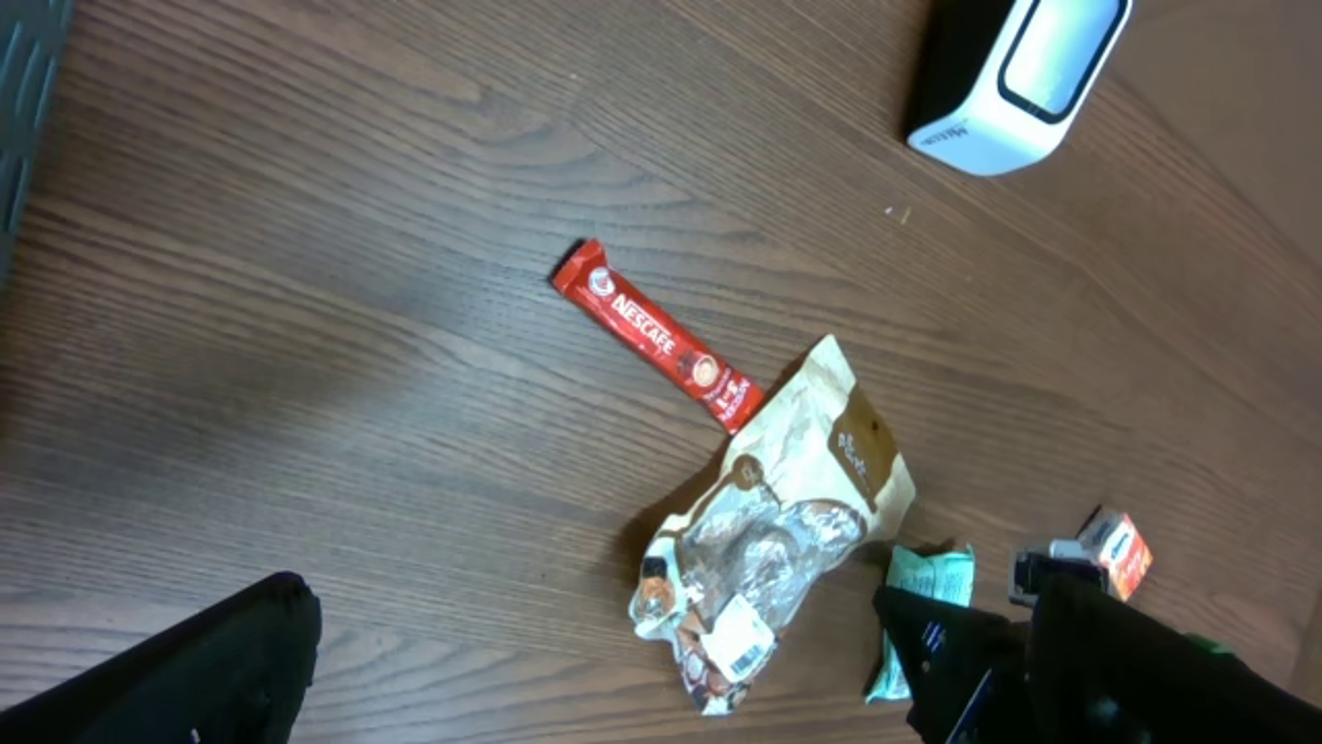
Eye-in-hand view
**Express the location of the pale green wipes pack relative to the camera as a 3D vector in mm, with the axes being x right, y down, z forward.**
[201, 152, 495]

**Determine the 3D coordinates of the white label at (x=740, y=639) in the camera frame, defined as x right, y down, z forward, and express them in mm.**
[48, 166, 417]

